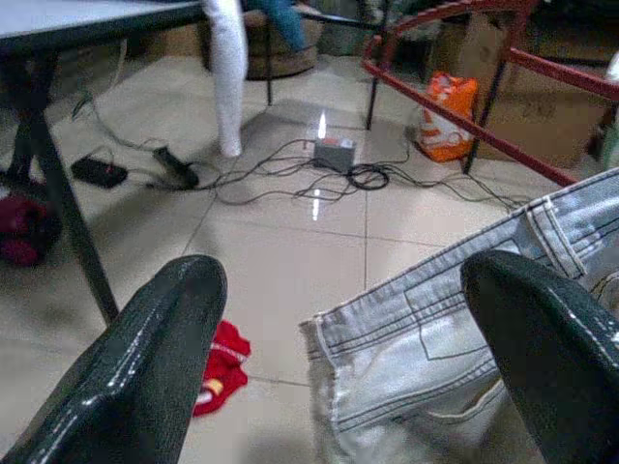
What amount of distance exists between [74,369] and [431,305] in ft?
0.662

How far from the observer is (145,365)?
0.062m

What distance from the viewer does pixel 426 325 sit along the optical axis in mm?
231

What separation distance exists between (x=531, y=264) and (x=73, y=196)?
68.2cm

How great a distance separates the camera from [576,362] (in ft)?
0.209

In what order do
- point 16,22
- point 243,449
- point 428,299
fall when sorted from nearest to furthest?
point 428,299 → point 16,22 → point 243,449

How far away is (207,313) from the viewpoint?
9.2 cm

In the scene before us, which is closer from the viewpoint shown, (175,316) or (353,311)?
(175,316)

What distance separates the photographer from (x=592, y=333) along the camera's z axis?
0.209 ft

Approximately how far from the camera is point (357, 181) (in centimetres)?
152.0

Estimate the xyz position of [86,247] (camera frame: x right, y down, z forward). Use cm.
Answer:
(-38.3, 2.7, 67.1)

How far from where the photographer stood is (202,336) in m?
0.090

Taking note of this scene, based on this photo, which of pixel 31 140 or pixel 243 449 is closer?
pixel 31 140

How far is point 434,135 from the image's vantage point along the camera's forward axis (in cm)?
159.0

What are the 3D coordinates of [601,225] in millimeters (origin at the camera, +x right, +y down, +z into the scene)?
(152, -3, 205)

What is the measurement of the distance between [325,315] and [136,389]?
0.662ft

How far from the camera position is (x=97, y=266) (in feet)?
2.284

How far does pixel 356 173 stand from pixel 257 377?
92.0 cm

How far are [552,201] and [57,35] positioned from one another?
556mm

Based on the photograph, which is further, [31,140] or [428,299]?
[31,140]

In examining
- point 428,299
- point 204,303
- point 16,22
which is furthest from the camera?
point 16,22

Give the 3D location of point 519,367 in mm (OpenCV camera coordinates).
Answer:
(43, 28, 80)

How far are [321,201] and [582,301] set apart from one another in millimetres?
1347
